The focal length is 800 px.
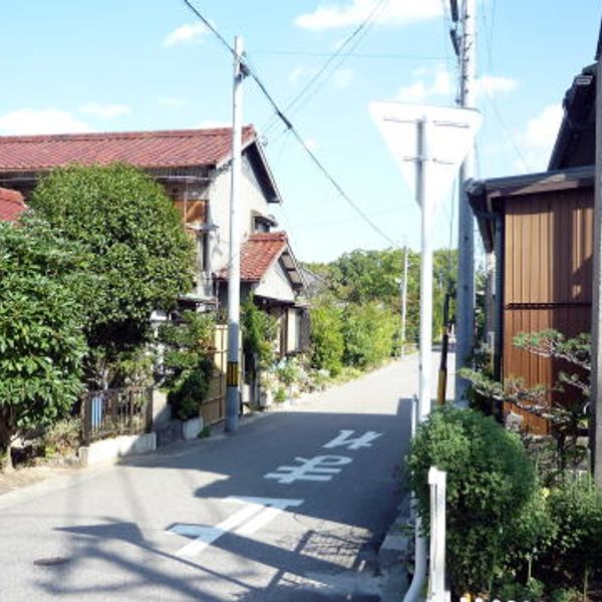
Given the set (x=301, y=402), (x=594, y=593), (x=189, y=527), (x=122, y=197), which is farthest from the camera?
(x=301, y=402)

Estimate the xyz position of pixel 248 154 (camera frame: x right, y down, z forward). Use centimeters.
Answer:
(-170, -476, 2572)

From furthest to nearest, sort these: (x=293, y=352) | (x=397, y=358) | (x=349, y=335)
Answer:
(x=397, y=358) → (x=349, y=335) → (x=293, y=352)

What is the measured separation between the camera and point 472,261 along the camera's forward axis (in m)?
13.0

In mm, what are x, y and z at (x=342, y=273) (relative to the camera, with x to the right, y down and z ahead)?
(4043, -2679, 77188)

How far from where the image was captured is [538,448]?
7.22 meters

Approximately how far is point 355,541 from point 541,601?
10.4ft

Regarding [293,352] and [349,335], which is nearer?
[293,352]

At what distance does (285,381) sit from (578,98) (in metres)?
17.3

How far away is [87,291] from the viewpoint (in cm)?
1183

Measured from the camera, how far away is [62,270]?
11.3m

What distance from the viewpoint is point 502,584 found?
5496 millimetres

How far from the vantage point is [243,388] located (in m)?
21.2

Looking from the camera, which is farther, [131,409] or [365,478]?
[131,409]

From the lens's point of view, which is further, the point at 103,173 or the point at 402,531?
the point at 103,173

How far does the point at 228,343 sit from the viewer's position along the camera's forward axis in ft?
58.0

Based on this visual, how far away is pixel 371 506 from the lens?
9.95 m

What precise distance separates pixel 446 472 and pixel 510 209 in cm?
443

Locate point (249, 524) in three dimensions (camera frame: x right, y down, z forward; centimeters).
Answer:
(-57, 248, 884)

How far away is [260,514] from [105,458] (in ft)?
14.1

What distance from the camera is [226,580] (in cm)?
679

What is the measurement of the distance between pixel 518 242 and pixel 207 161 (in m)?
14.3

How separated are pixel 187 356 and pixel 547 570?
10824 mm
